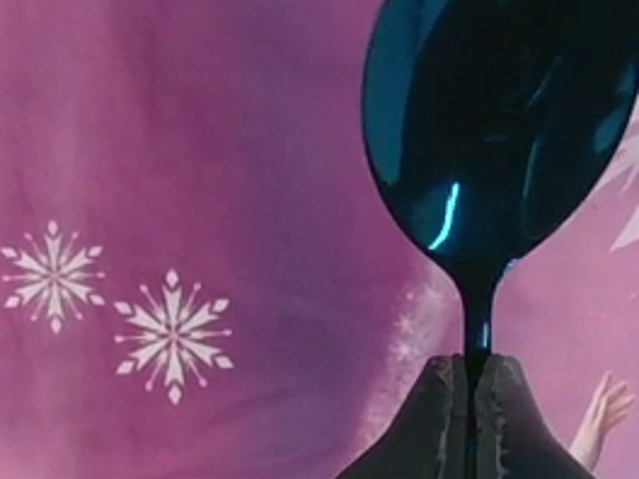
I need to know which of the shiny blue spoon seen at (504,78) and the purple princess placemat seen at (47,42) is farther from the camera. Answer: The purple princess placemat.
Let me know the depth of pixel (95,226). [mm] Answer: 338 millimetres from the camera.
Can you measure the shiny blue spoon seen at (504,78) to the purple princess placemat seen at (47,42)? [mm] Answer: The distance is about 233 millimetres.
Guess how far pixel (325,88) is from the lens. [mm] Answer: Pixel (325,88) sits about 350 millimetres away.
